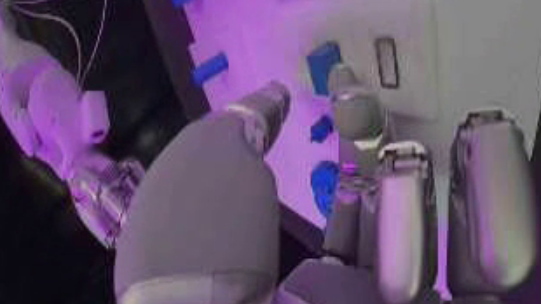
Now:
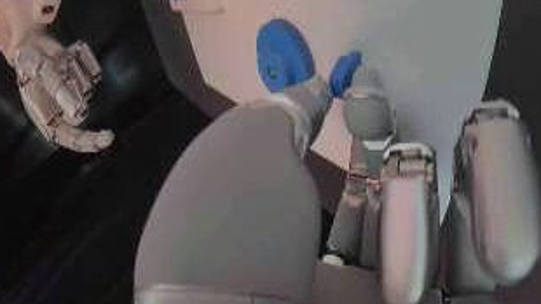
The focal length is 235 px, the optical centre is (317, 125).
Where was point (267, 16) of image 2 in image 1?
[321, 159]
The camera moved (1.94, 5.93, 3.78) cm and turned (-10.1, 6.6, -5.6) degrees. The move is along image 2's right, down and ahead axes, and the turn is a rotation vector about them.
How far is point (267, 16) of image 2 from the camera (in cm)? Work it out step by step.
Same point in image 1: (321, 159)
Lens distortion: too large to triangulate
Depth by eye ≈ 18.9 cm
